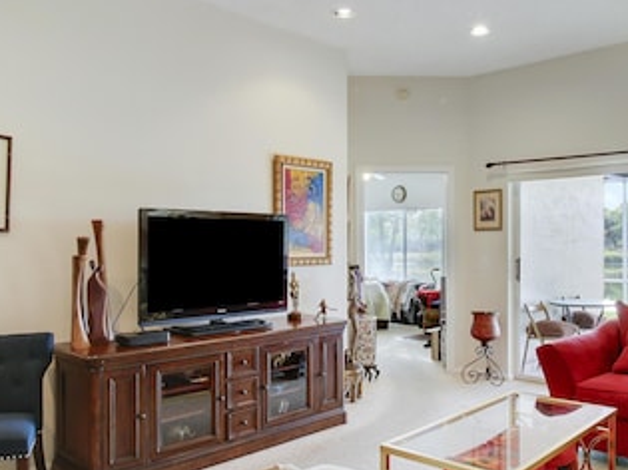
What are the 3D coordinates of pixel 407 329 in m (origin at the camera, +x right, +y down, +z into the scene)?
(1.44, 1.43, 8.93)

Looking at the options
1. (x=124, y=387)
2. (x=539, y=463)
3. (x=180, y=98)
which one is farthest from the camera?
(x=180, y=98)

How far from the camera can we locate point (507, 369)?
18.4ft

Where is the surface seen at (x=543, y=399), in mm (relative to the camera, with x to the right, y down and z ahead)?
(1323, 944, 3307)

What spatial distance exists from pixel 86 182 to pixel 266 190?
132 cm

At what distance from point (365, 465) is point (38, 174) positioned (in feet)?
8.32

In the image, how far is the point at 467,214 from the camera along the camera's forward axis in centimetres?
584

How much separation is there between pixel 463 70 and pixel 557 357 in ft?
10.3

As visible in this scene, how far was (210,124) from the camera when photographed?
4320 mm

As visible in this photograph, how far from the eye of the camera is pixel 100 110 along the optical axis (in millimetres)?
3816

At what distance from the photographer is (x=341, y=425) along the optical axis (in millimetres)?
4351

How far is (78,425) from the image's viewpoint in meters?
3.31

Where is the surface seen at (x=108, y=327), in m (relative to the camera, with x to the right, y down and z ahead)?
(-1.14, 0.53, 3.52)

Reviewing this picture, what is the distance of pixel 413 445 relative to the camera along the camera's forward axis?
2.63 metres

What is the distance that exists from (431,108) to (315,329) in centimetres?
282

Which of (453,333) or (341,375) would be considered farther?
(453,333)

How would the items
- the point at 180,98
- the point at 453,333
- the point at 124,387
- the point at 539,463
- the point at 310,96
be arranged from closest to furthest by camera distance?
1. the point at 539,463
2. the point at 124,387
3. the point at 180,98
4. the point at 310,96
5. the point at 453,333

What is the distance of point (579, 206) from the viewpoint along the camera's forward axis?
5.19 meters

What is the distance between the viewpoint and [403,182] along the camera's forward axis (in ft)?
32.3

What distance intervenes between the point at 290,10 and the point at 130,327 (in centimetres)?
242

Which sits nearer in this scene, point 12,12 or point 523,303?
point 12,12

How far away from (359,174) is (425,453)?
3774 millimetres

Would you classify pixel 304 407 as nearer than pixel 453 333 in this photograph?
Yes
